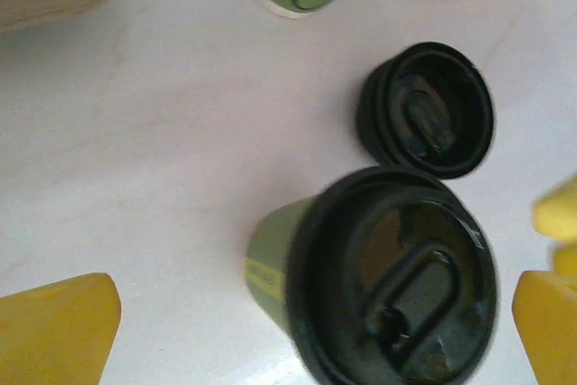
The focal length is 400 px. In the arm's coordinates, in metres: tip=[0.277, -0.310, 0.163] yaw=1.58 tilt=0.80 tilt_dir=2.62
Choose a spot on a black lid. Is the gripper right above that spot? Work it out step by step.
Black lid: pixel (425, 111)
Spot straight below the gripper: (195, 261)
Error right in the image ≈ 0.142 m
Error up in the image ≈ 0.094 m
Image right, in the arm's axes = (cos(yaw), sin(yaw)) = (cos(1.58), sin(1.58)) = (-0.009, 1.000)
Image up, in the arm's axes = (-sin(yaw), cos(yaw)) = (-1.000, -0.009)
Move = error right * image right + error up * image up = 0.142 * (-0.009, 1.000) + 0.094 * (-1.000, -0.009) = (-0.095, 0.141) m
Target = tip + move = (0.277, -0.310) + (-0.095, 0.141) = (0.182, -0.169) m
Distance to move = sqrt((-0.095)^2 + 0.141^2) = 0.170 m
Lined up (within 0.02 m)? 0.170 >= 0.02, so no
